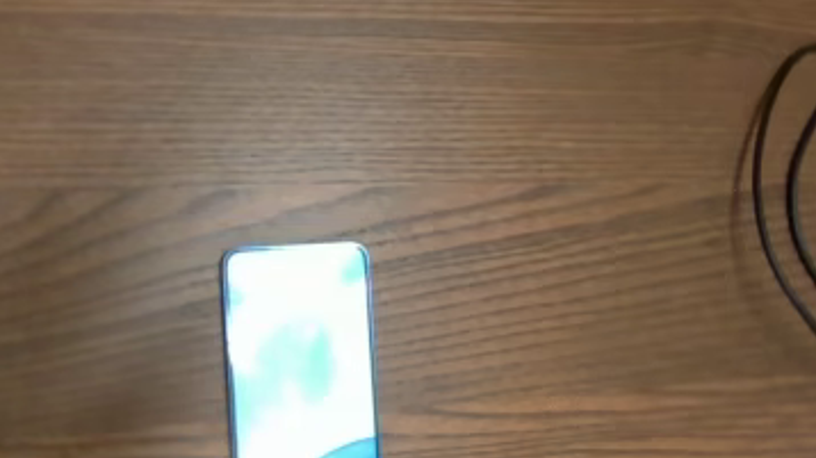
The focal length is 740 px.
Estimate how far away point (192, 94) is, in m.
0.381
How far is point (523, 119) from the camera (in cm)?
42.2
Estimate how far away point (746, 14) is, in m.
0.459
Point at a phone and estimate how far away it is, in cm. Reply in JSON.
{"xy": [295, 285], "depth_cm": 37.8}
